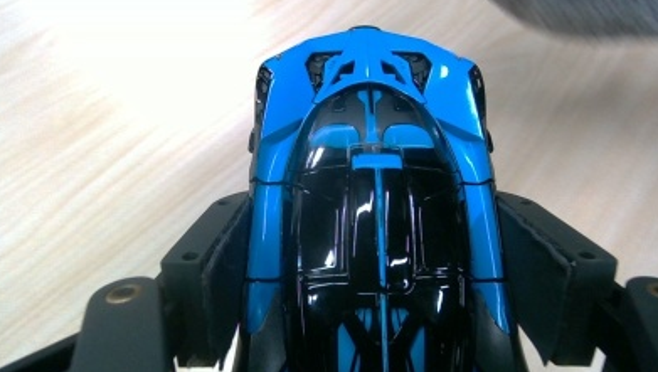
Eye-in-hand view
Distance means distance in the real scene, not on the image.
How much distance lies between the spot at pixel <615, 63> and the spot at pixel <364, 32>, point to point? 22.4 cm
I'd like to know the distance between the spot at pixel <315, 115> and the spot at pixel <46, 251>. 17.5 cm
closer one? the spot at pixel <315, 115> / the spot at pixel <175, 305> the spot at pixel <175, 305>
Range to the spot at pixel <364, 32>? 10.8 cm
How far is the spot at pixel <194, 66> from where the picture was taken? 24.3 cm
